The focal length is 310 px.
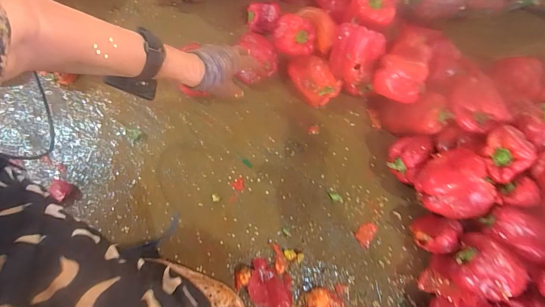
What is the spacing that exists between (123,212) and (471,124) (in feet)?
2.26

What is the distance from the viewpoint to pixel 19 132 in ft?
2.16

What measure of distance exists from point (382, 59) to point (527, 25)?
51.0 cm

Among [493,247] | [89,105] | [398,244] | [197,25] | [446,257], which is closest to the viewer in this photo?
[493,247]

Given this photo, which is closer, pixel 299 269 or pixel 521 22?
pixel 299 269

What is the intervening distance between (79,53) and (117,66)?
0.153ft

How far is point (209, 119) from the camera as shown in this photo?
677mm

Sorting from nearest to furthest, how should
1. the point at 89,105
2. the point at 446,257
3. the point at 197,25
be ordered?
the point at 446,257 → the point at 89,105 → the point at 197,25

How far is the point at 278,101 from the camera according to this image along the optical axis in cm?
69.3

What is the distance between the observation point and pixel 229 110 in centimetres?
68.2

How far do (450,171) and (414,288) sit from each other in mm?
227

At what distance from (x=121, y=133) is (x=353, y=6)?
1.802 feet

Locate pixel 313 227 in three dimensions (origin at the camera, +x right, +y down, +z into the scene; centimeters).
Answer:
(8.1, 14.7, 61.4)

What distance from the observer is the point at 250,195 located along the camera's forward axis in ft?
2.08

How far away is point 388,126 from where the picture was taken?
650 mm

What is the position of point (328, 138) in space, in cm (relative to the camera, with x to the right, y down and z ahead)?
(12.2, -3.2, 67.2)

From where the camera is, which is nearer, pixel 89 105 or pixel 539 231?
pixel 539 231

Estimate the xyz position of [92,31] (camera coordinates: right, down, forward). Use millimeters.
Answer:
(-193, -131, 332)

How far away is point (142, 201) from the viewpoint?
63.4 cm

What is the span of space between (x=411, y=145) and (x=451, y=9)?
0.32 meters

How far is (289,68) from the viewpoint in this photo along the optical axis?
0.66m

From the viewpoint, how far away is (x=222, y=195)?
0.63 metres

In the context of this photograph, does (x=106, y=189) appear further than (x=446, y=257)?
Yes
